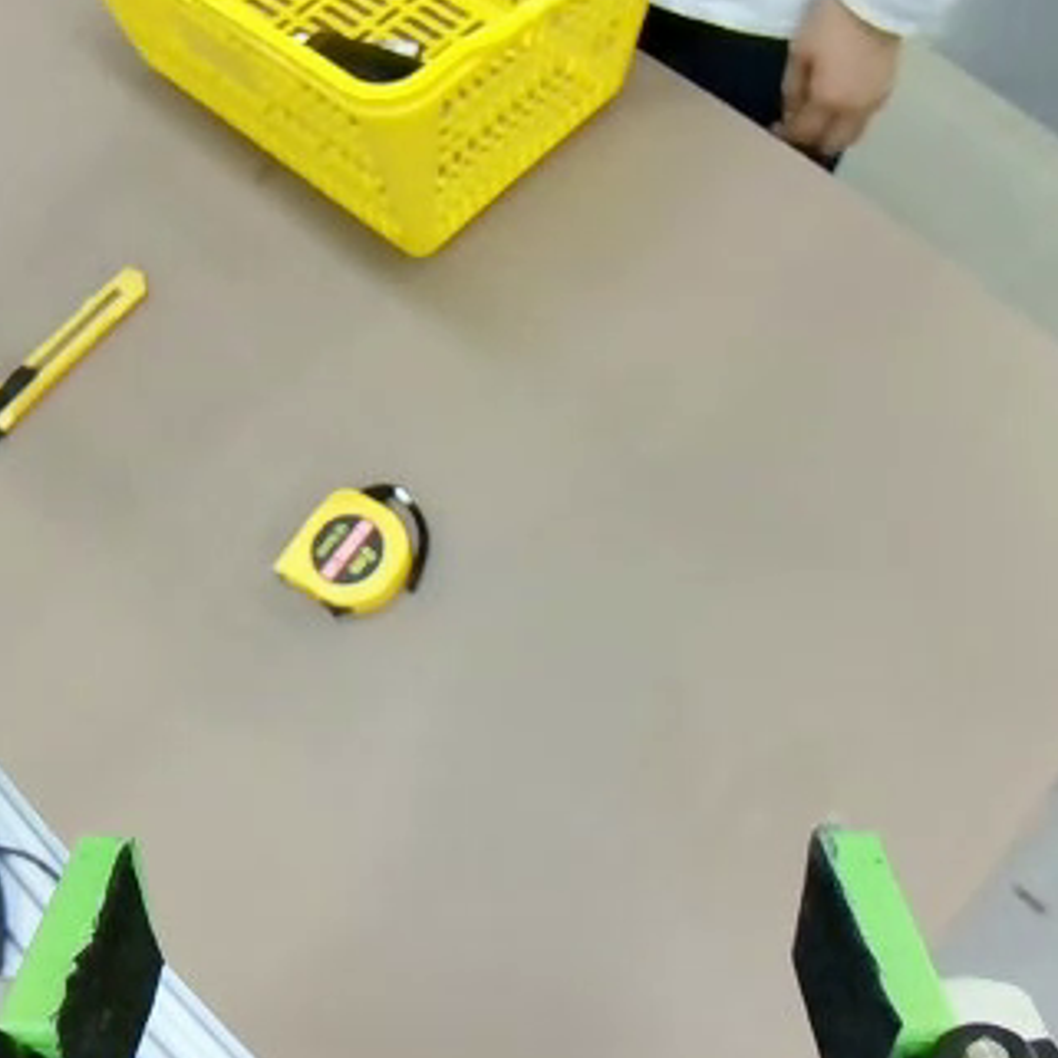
The true width of the tape measure is 2.6in.
From where the picture was taken, the tape measure is about 24.1in away.
